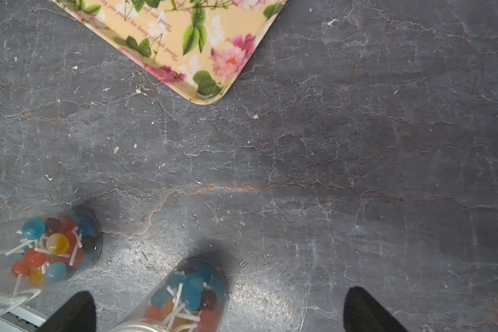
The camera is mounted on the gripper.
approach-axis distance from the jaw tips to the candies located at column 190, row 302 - 6.2 centimetres
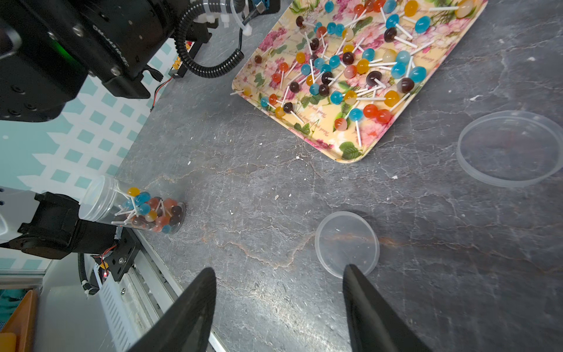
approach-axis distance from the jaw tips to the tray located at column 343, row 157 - 14.0 centimetres
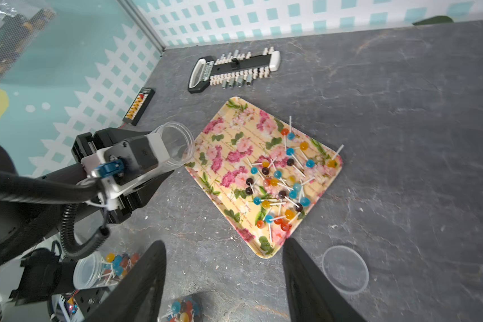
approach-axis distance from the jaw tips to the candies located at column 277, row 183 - 22.9 centimetres
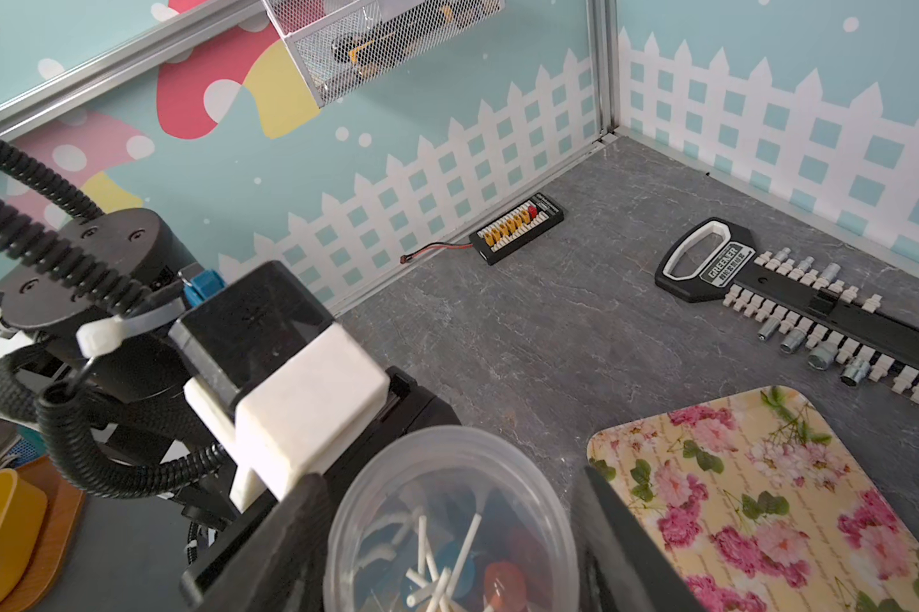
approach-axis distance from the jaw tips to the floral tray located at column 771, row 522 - 17.9 centimetres
